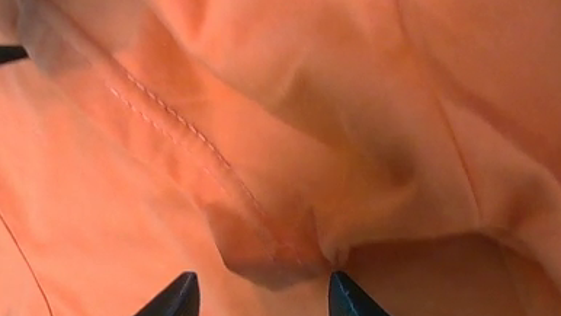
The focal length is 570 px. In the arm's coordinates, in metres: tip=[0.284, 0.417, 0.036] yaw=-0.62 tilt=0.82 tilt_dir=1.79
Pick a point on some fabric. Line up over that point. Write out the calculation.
Fabric: at (433, 76)
Spot straight below the gripper: (289, 268)
Offset right in the image ≈ 0.037 m
Offset up in the image ≈ 0.056 m
Image right, in the arm's axes = (cos(yaw), sin(yaw)) = (cos(-0.62), sin(-0.62)) = (0.814, -0.581)
Image up, in the arm's axes = (-sin(yaw), cos(yaw)) = (0.581, 0.814)
Move = offset right × image right + offset up × image up = 0.037 × (0.814, -0.581) + 0.056 × (0.581, 0.814) = (0.063, 0.024) m
Target = tip + move = (0.284, 0.417) + (0.063, 0.024) = (0.347, 0.441) m
Distance to move = √(0.063² + 0.024²) = 0.067 m
Lined up before moving (within 0.02 m)? 0.067 ≥ 0.02, so no
